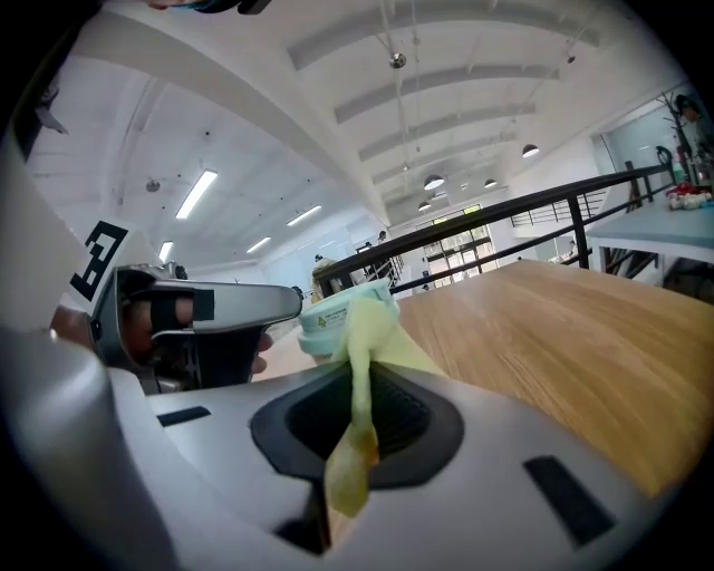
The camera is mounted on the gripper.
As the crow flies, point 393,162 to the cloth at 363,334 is 5.74 meters.
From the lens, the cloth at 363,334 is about 0.10 meters away.
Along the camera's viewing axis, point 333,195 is 4.97 meters out.
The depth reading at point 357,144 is 3.47 meters.
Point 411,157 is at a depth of 4.38 meters.
